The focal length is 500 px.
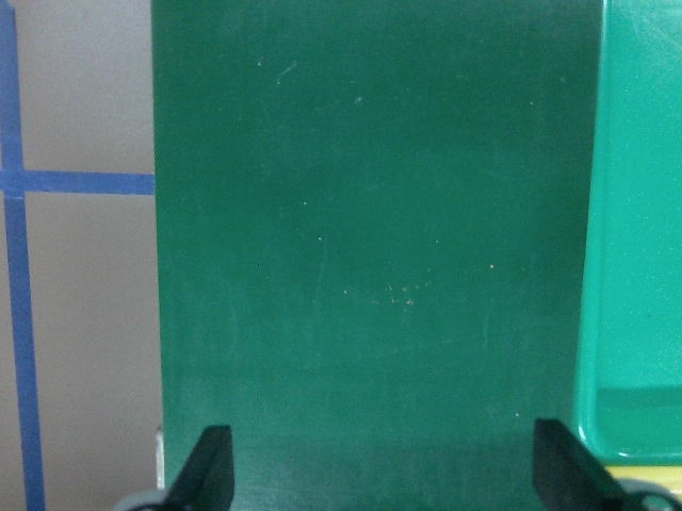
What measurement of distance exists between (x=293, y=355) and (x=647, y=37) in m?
0.219

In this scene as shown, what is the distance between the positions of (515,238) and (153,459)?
21.0 centimetres

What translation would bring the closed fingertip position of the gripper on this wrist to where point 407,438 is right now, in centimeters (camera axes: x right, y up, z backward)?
(1.2, -1.0, -2.4)

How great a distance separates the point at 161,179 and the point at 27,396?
0.160 meters

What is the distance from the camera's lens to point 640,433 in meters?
0.244

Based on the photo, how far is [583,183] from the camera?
0.561 feet

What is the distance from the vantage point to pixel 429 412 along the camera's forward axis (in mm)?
183

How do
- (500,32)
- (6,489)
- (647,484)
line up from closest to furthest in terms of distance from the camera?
(500,32) → (647,484) → (6,489)

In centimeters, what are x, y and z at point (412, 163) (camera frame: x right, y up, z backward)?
(2.4, 3.2, -17.2)

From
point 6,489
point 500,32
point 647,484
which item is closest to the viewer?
point 500,32

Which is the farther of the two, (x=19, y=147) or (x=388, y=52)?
(x=19, y=147)

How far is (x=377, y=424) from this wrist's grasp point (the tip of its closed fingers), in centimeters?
2.4

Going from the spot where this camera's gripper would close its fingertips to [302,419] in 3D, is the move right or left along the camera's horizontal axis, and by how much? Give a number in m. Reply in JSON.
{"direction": "left", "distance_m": 0.027}

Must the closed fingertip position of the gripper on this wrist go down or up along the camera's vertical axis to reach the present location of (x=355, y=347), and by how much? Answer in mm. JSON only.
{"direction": "up", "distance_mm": 24}

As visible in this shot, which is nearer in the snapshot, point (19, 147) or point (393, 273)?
point (393, 273)

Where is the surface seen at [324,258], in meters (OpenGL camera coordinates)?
(-0.007, -0.001, -0.176)

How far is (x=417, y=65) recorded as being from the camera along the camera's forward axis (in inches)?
6.62

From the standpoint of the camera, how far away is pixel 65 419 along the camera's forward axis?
252mm

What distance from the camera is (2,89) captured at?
23.1cm

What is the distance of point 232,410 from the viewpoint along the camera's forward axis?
182 mm

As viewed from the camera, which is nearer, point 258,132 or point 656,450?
point 258,132

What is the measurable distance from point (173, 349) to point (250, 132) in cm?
8.2

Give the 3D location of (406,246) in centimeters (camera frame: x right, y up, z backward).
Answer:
(2.2, 0.3, -17.5)

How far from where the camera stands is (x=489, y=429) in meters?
0.183

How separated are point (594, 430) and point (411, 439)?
0.106 meters

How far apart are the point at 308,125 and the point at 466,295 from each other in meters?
0.082

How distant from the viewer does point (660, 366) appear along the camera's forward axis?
254mm
